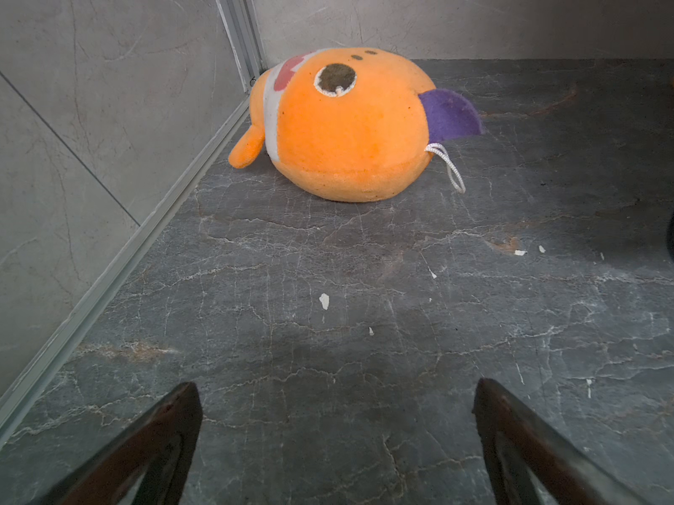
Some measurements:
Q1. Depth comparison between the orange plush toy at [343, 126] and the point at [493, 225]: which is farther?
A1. point at [493, 225]

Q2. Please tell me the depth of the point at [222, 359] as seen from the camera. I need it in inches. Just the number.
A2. 6.6

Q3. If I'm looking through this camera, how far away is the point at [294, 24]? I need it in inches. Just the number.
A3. 15.1

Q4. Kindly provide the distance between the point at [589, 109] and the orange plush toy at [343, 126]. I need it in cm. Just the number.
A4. 26.8

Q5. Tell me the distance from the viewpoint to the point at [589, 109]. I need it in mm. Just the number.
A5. 263

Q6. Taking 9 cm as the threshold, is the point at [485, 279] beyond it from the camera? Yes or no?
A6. Yes

